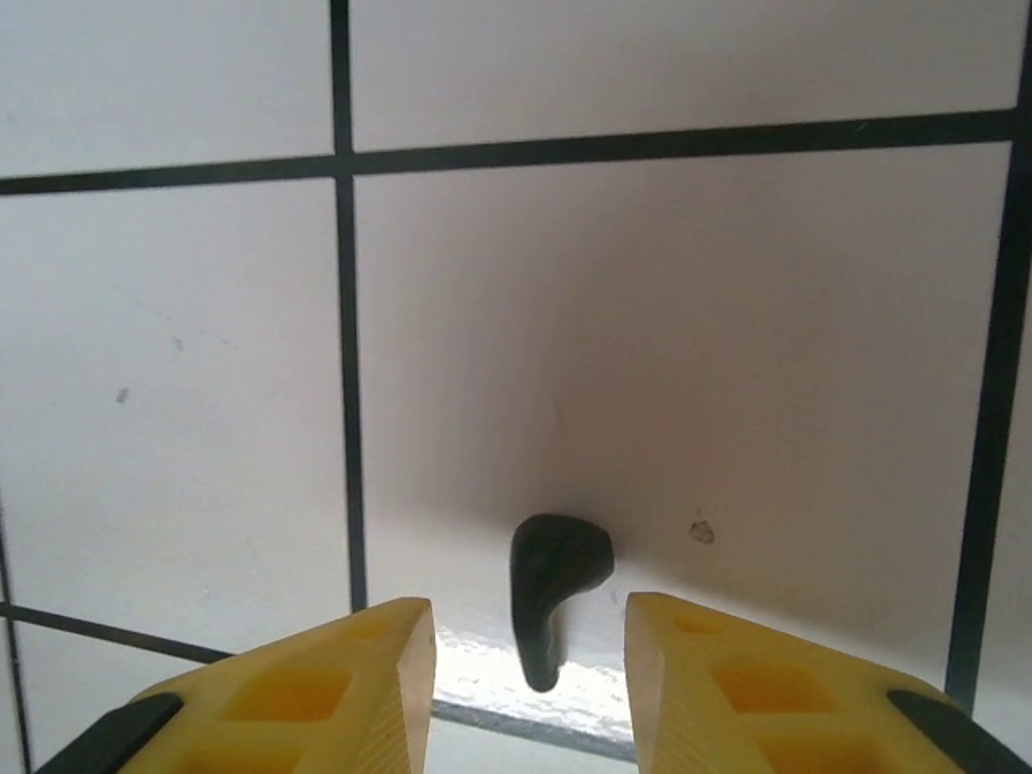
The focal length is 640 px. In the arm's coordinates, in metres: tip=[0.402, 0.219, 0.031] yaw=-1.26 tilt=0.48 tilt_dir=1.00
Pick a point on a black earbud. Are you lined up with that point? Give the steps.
Black earbud: at (555, 568)
Where the gripper would land: (546, 604)
Gap right in the picture ≈ 0.002 m
Gap up in the picture ≈ 0.006 m
Picture right, in the arm's axes = (cos(yaw), sin(yaw)) = (cos(-1.26), sin(-1.26)) = (0.306, -0.952)
Picture up, in the arm's axes = (-sin(yaw), cos(yaw)) = (0.952, 0.306)
Move = gap right · picture right + gap up · picture up = 0.002 · (0.306, -0.952) + 0.006 · (0.952, 0.306) = (0.006, 0.000) m
Goal = tip + move = (0.402, 0.219) + (0.006, 0.000) = (0.408, 0.219) m
Length of the move = √(0.006² + 0.000²) = 0.006 m
Lined up (within 0.02 m)? 0.006 < 0.02, so yes
